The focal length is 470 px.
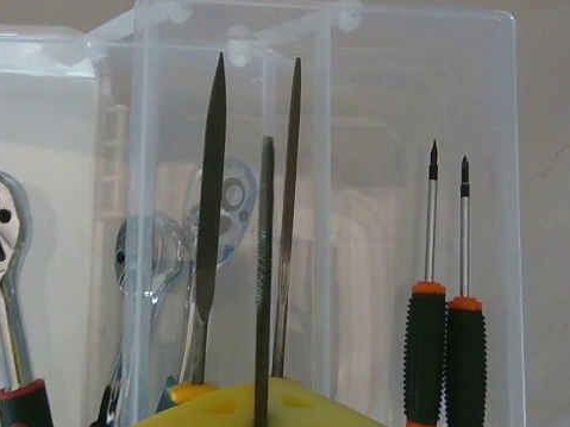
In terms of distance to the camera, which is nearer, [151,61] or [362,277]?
[151,61]

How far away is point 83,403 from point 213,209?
16.4 centimetres

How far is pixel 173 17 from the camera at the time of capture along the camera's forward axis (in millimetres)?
156

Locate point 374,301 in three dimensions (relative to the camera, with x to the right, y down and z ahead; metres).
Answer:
(0.051, 0.051, 0.273)

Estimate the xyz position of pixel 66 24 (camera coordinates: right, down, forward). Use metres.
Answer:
(-0.130, -0.112, 0.273)

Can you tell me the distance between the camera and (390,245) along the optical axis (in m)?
0.278

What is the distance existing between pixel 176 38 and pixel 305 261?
0.148m

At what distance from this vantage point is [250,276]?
0.266 meters

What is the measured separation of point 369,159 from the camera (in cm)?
28.4

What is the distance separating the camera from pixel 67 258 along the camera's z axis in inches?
9.89

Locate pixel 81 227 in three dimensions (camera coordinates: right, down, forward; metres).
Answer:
(-0.114, 0.008, 0.254)

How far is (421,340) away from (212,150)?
0.093 m

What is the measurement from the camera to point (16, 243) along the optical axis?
168 mm

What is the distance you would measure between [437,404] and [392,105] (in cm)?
18.8

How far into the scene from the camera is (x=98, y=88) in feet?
0.657

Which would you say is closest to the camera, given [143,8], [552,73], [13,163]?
[143,8]

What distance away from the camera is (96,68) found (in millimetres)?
194

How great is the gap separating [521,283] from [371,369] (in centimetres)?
10.4

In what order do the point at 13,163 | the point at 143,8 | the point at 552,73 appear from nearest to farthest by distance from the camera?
1. the point at 143,8
2. the point at 13,163
3. the point at 552,73

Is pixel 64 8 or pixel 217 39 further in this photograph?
pixel 64 8

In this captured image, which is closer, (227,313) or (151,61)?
(151,61)

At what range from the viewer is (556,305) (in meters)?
0.287
